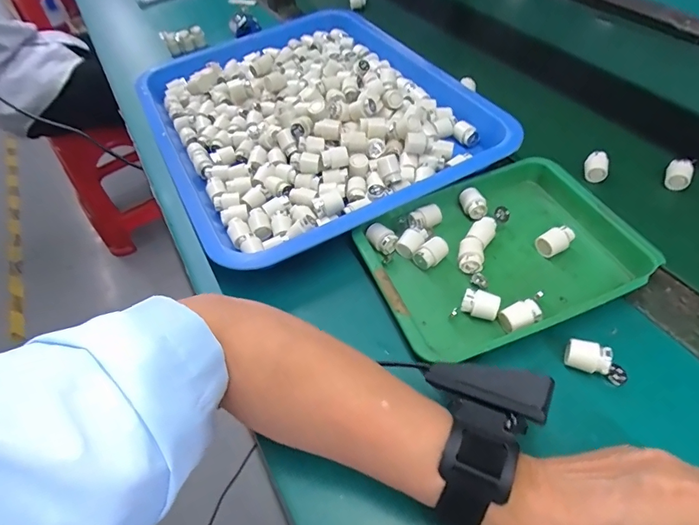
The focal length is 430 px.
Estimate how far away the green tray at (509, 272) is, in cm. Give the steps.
Opposite edges: (398, 326), (633, 229)
Real span ≈ 22.2 cm
Span in pixels = √((633 - 398)² + (326 - 229)²) = 254 px
Distance from the camera = focal length × real span / span in pixels = 430 × 22.2 / 254 = 37.6 cm
